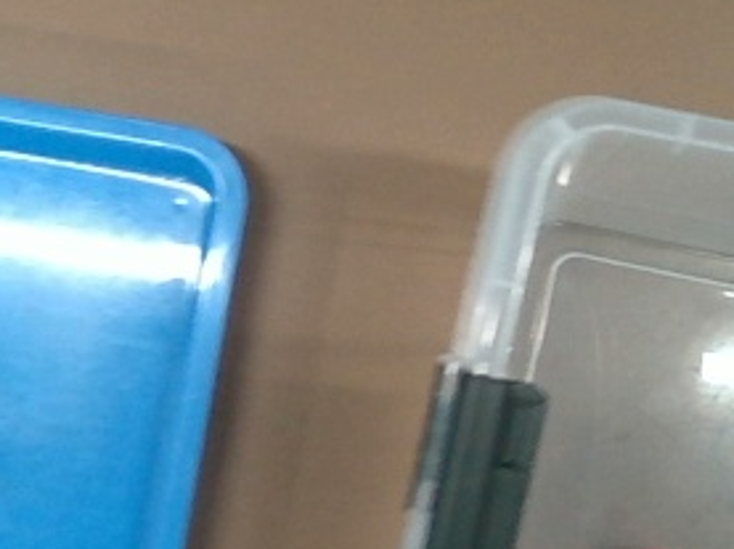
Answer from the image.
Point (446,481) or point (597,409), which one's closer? Point (446,481) is in front.
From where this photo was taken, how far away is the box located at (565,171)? The box located at (565,171) sits about 381 millimetres away.
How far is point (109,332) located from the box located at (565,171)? The distance is about 266 millimetres.
